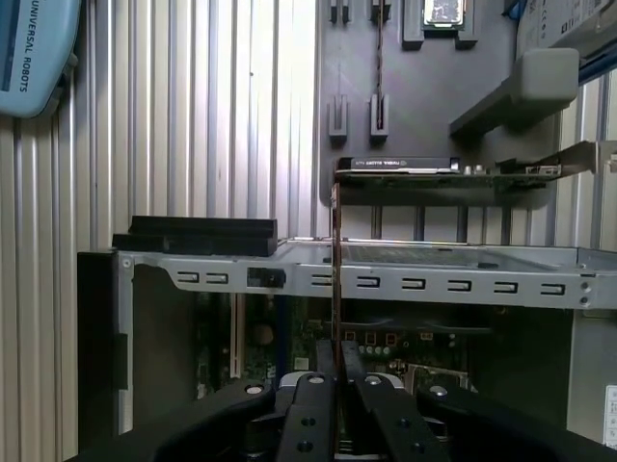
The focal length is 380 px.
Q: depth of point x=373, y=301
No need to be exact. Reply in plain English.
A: From the lens, point x=373, y=301 is about 8 in away.
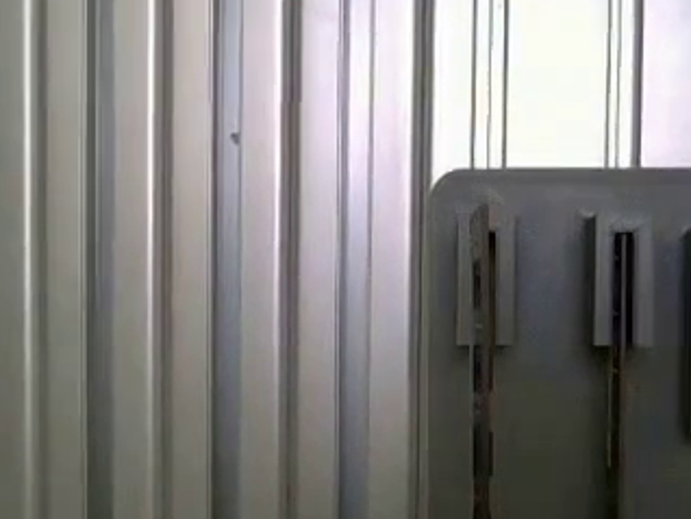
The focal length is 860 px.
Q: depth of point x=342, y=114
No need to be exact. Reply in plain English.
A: From the lens, point x=342, y=114 is about 10 in away.
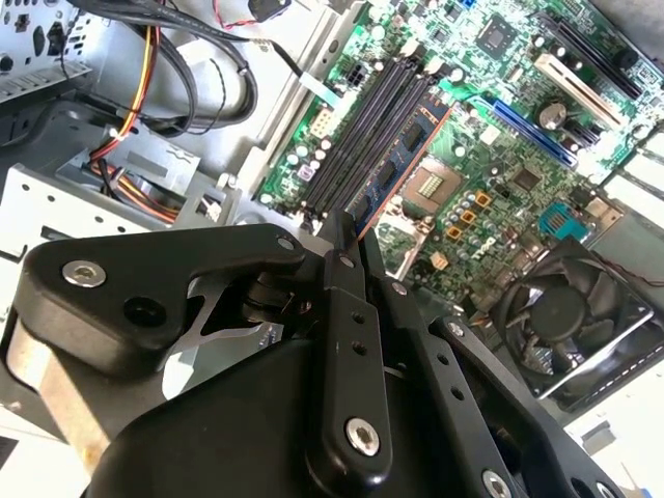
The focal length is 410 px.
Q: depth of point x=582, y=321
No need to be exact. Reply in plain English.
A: From the lens, point x=582, y=321 is about 11 in away.
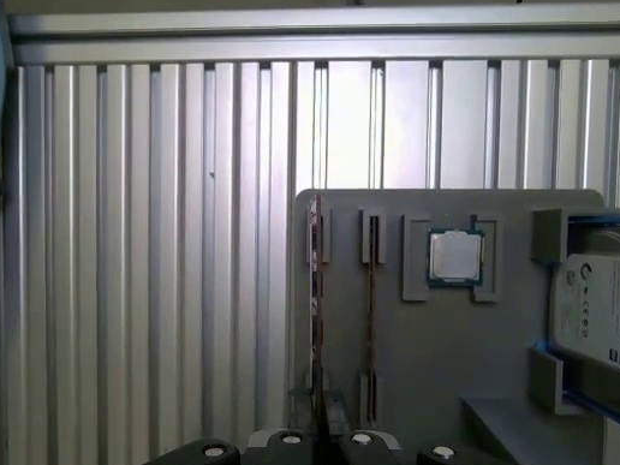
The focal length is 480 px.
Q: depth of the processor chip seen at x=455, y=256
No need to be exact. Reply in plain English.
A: From the lens, the processor chip seen at x=455, y=256 is about 12 in away.
